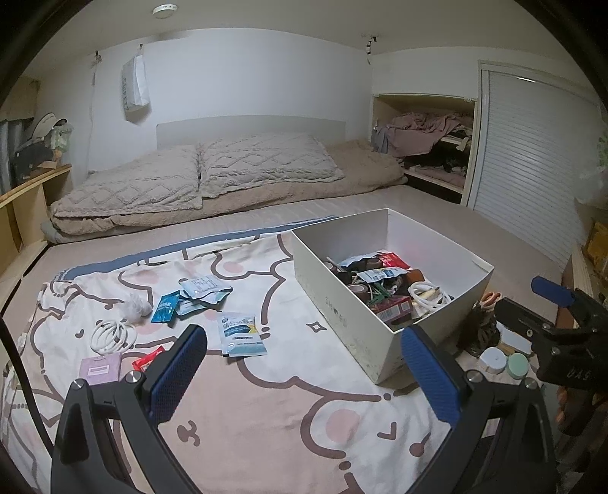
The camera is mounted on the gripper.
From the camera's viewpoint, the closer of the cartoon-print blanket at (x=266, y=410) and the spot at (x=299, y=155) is the cartoon-print blanket at (x=266, y=410).
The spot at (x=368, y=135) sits 136.6 cm from the camera.
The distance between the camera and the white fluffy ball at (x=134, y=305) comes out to 35.2 cm.
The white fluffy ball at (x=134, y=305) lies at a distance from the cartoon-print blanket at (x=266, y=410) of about 30.6 cm.
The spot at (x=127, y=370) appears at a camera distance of 26.4 cm.
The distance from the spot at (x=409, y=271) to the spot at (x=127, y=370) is 55.2 cm.
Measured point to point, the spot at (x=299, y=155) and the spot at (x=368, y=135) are 68.2 cm apart.
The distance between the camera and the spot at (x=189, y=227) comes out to 75.3 cm.
